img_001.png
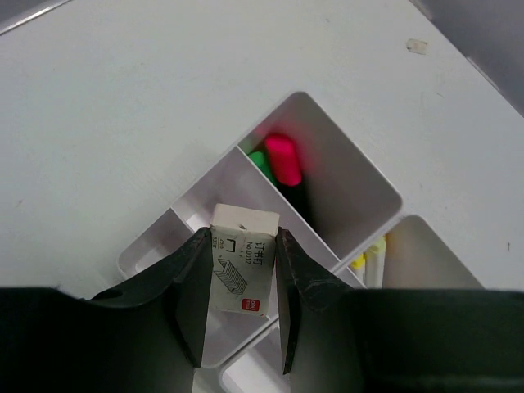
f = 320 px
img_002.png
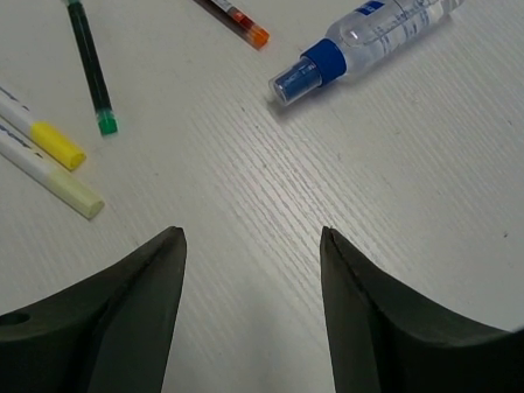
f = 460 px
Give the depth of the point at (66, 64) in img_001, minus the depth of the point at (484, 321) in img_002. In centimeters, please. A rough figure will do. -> 6
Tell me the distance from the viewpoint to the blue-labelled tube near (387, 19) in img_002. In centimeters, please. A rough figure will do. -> 25
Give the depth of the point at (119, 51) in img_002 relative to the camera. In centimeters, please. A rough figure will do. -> 27
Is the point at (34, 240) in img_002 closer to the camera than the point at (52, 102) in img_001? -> yep
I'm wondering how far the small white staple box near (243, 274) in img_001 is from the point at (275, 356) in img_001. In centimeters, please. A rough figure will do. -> 16
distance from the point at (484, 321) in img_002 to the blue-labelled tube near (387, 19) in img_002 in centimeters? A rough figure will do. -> 17
